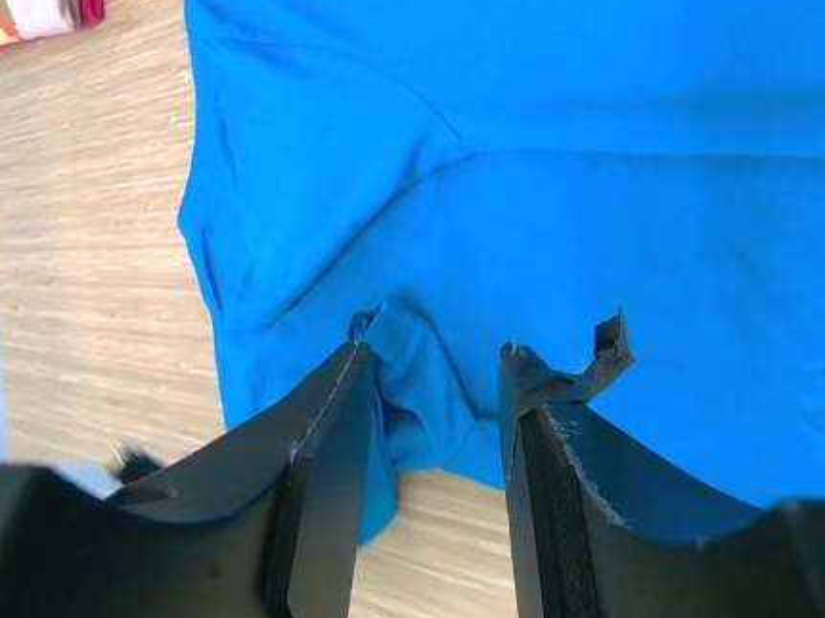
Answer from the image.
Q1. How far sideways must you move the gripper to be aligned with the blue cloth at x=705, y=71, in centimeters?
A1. right 9.8

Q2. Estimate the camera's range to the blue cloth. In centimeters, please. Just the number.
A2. 27.6

